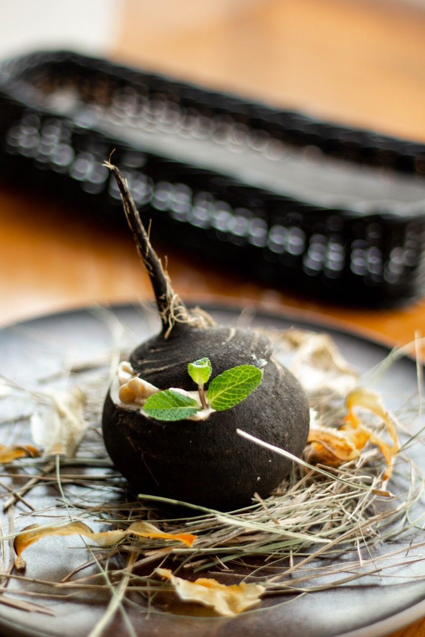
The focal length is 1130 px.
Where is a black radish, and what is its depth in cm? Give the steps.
Pixel: (202, 417)
Opposite edges: (108, 162), (240, 506)
Apparent size = sqrt((240 - 108)**2 + (506 - 162)**2) = 368 px
Physical size ~ 14.3 cm
Depth = focal length * physical size / apparent size = 1130 * 14.3 / 368 = 43.9 cm
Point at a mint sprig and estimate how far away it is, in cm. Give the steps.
Pixel: (211, 399)
Opposite edges: (144, 411), (261, 372)
Apparent size = sqrt((261 - 144)**2 + (411 - 372)**2) = 123 px
Physical size ~ 4.6 cm
Depth = focal length * physical size / apparent size = 1130 * 4.6 / 123 = 42.3 cm
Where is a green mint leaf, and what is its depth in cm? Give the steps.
Pixel: (170, 406)
Opposite edges: (143, 405), (202, 407)
Apparent size = sqrt((202 - 143)**2 + (407 - 405)**2) = 59 px
Physical size ~ 2.2 cm
Depth = focal length * physical size / apparent size = 1130 * 2.2 / 59 = 42.1 cm
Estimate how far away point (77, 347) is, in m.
0.577
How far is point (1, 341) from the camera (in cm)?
56.2
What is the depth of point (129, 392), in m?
0.442
